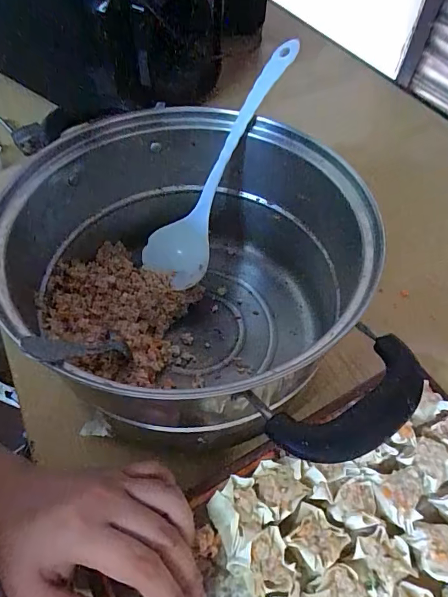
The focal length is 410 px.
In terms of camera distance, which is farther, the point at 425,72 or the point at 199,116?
the point at 425,72

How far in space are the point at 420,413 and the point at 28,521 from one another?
28.4 centimetres

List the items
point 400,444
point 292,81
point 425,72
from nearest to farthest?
point 400,444 → point 292,81 → point 425,72

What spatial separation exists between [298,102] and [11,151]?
442 mm

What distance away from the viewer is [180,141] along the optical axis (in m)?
0.365

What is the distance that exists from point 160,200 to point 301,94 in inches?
15.00

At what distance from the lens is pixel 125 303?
0.365 meters

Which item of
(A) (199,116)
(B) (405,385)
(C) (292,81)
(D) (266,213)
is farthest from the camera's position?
(C) (292,81)

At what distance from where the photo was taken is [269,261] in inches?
16.87

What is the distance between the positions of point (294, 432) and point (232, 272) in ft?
0.840

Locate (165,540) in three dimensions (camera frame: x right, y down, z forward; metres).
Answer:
(-0.034, 0.141, 0.237)

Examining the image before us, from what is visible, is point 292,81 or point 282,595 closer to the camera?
point 282,595

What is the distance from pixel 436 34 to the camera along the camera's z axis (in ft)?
3.524

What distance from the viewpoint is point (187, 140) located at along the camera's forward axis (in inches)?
14.30

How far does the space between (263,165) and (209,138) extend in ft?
0.174

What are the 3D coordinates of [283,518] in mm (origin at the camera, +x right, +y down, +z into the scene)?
(39, 146, 271)

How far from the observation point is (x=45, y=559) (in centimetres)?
22.8

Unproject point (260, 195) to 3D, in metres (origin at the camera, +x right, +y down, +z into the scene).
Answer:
(0.034, -0.098, 0.388)

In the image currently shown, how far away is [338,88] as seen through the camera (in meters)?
0.677

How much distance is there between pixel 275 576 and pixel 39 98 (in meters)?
0.685

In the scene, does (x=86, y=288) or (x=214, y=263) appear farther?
(x=214, y=263)

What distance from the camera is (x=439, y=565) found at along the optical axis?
254mm

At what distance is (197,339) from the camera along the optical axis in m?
0.384
